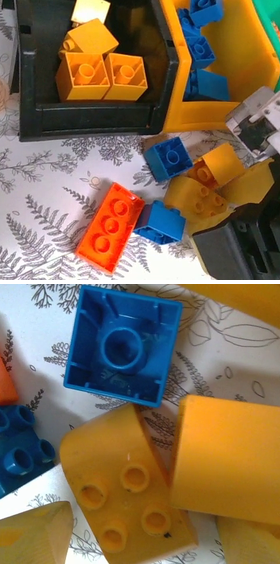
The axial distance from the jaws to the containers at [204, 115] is 19.9cm.
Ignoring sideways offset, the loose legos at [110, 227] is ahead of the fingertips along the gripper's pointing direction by 12.1cm.
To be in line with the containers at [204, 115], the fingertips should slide 6.9cm to the right.
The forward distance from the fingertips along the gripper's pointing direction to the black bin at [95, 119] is 15.5cm.
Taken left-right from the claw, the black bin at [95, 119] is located 2.8cm to the left.
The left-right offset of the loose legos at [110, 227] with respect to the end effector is 1.6cm to the left.
